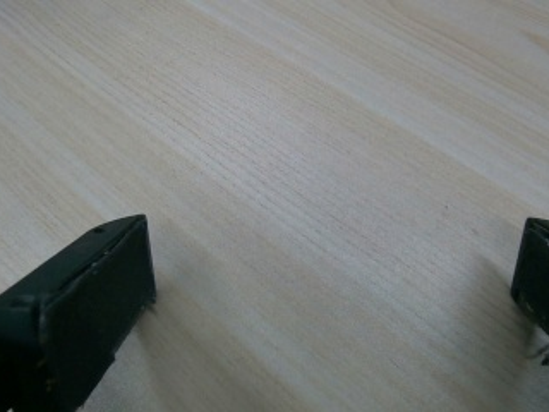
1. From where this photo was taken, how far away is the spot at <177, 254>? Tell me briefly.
Along the camera's viewing axis, the spot at <177, 254> is 12.5 cm out.
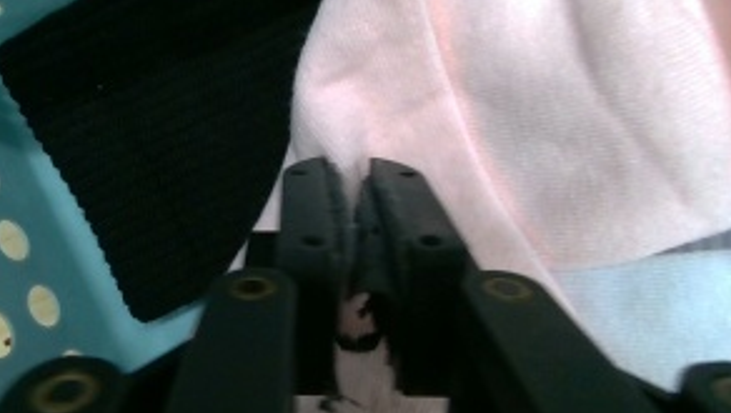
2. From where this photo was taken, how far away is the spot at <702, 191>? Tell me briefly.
Along the camera's viewing axis, the spot at <702, 191> is 9.8 cm out.
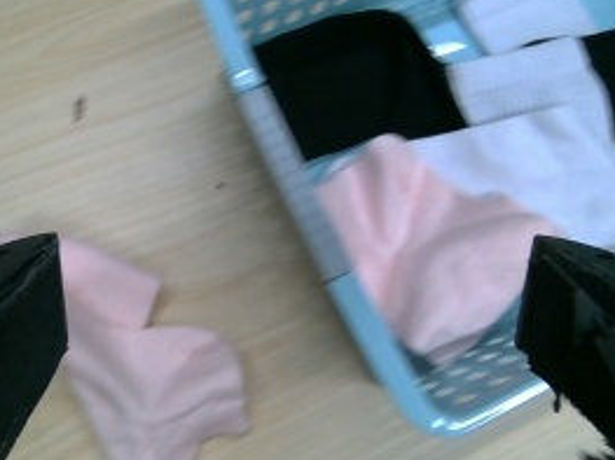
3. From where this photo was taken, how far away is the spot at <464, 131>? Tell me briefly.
Along the camera's viewing axis, the spot at <464, 131> is 27.3 cm out.
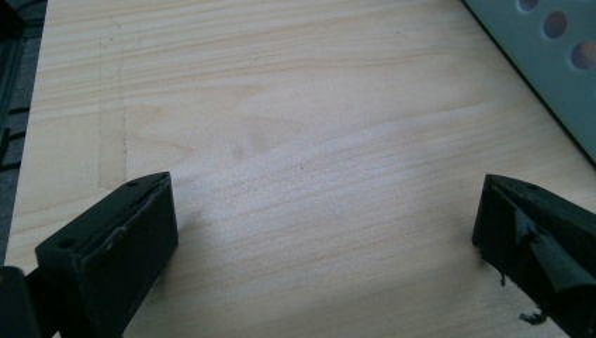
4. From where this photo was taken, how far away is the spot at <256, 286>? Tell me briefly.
Along the camera's viewing axis, the spot at <256, 286> is 9.0 cm out.
